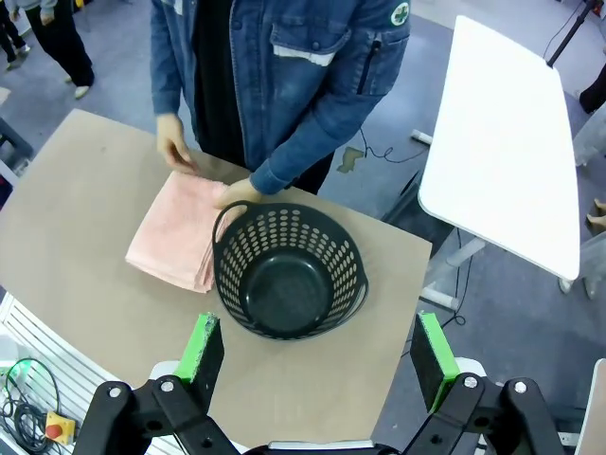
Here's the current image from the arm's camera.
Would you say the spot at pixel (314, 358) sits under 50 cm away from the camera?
No.
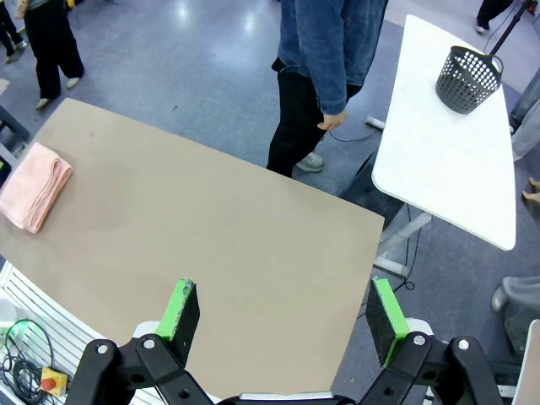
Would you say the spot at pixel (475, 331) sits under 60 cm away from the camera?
No.
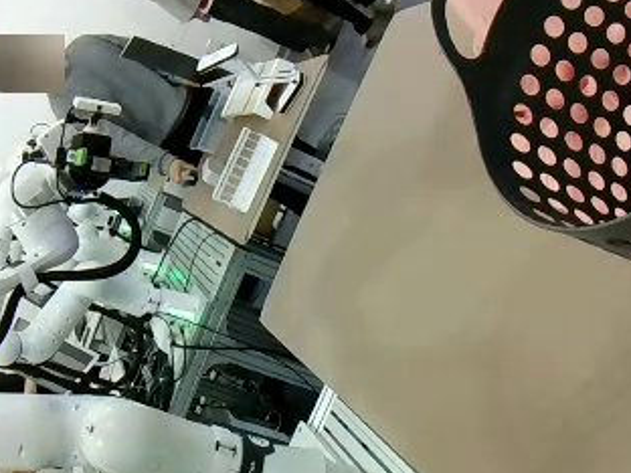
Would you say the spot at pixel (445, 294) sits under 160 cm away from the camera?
Yes.
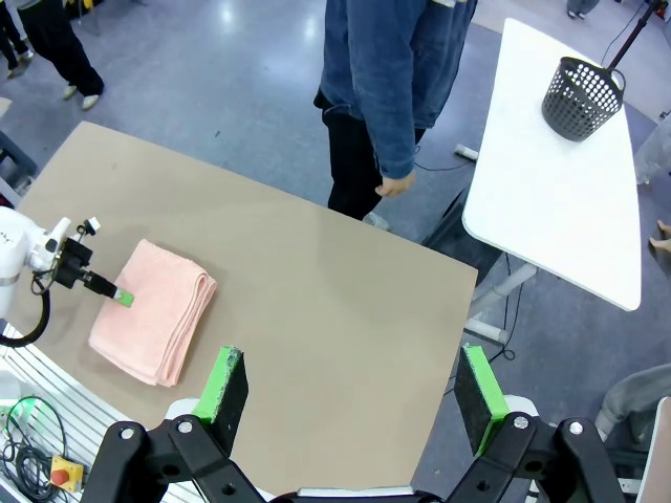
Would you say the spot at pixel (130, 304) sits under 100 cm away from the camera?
Yes.
